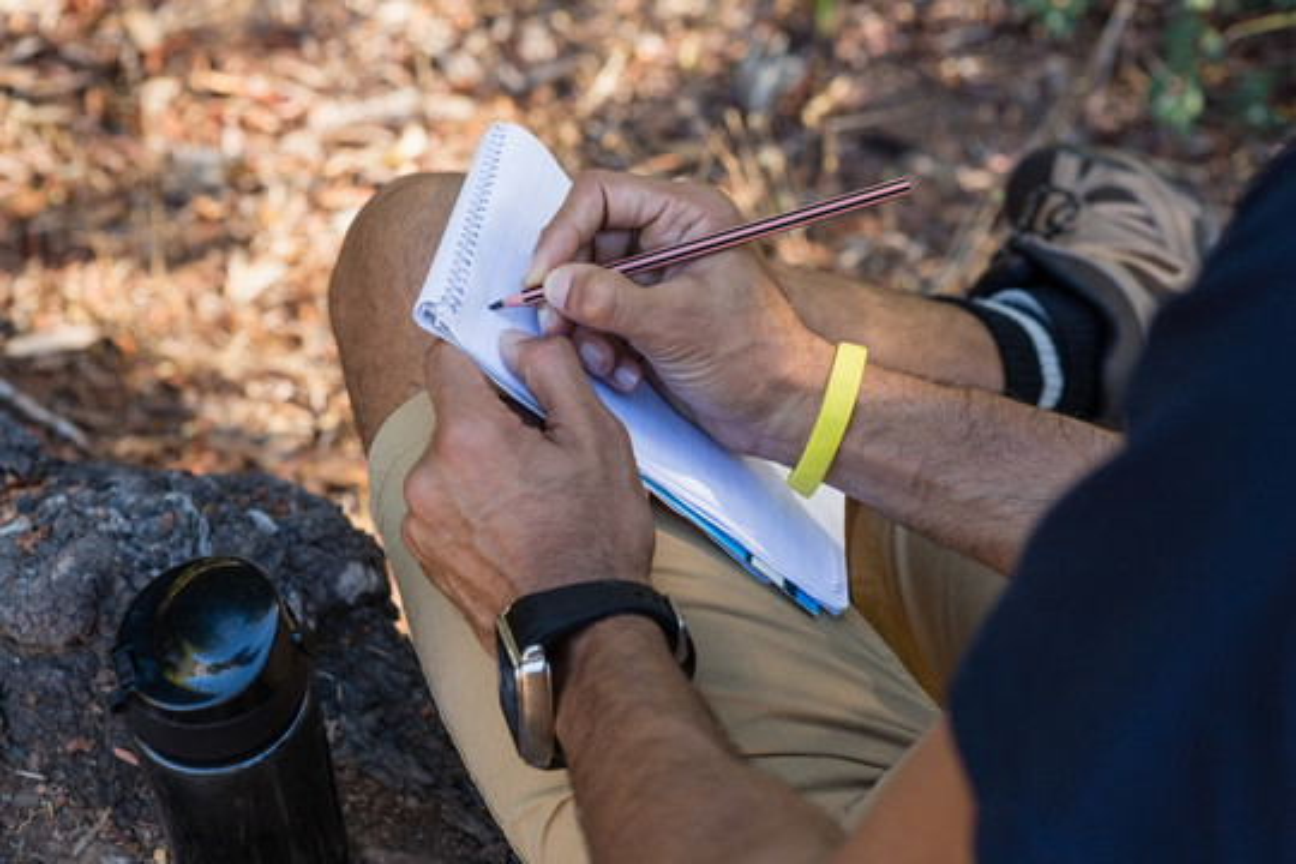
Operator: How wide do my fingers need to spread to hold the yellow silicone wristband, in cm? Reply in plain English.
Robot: About 1cm.
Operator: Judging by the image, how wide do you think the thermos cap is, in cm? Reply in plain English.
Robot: Just about 7cm.
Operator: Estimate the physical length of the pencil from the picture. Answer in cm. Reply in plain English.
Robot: I make the pencil about 16cm.
